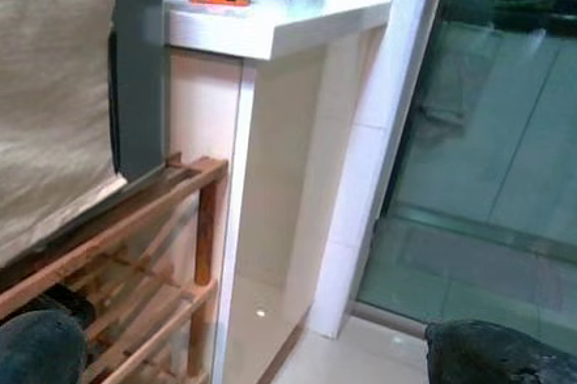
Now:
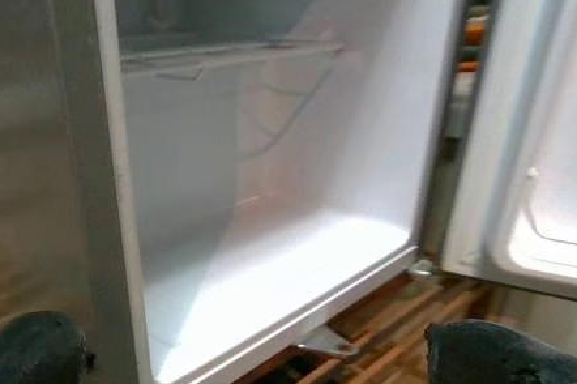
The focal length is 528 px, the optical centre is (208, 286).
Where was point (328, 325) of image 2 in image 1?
hidden
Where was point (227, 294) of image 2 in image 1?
out of view
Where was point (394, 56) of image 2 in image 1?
out of view
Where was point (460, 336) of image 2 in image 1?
on the gripper
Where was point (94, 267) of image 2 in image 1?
out of view
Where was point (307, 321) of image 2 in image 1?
out of view
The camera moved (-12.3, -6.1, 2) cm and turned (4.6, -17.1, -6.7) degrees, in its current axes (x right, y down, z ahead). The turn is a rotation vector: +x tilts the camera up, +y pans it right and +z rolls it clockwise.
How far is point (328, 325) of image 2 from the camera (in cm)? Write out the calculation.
Same point in image 1: hidden, so can't triangulate
Estimated depth ≈ 48.3 cm
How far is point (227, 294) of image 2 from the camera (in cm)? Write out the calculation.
Same point in image 1: out of view, so can't triangulate
Estimated depth ≈ 47.2 cm
